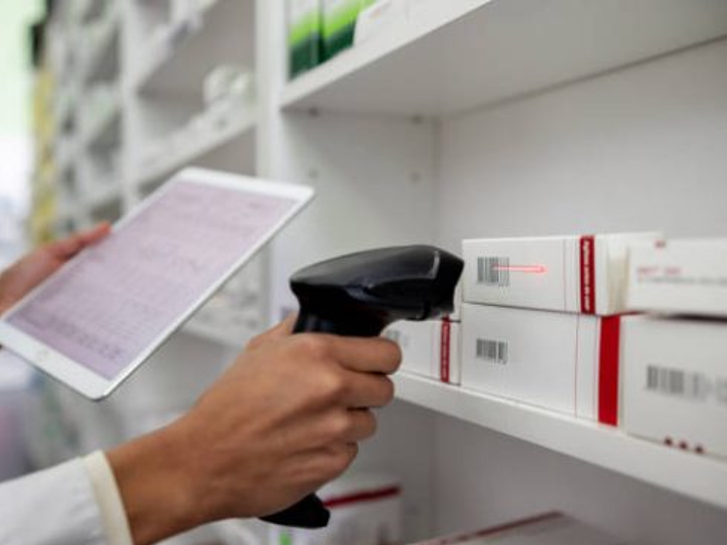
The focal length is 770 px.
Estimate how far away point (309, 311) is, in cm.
46.5
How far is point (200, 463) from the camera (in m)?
0.435
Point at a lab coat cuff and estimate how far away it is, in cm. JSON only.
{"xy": [112, 521], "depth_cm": 43.4}
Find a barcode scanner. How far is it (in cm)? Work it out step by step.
Pixel: (369, 314)
Opposite edges: (267, 520), (399, 248)
Apparent size = √((399 - 267)² + (520 - 248)²) = 302 px
Actual size ≈ 17.0 cm
Distance = focal length × actual size / apparent size = 770 × 17.0 / 302 = 43.3 cm
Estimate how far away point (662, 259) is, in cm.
37.5
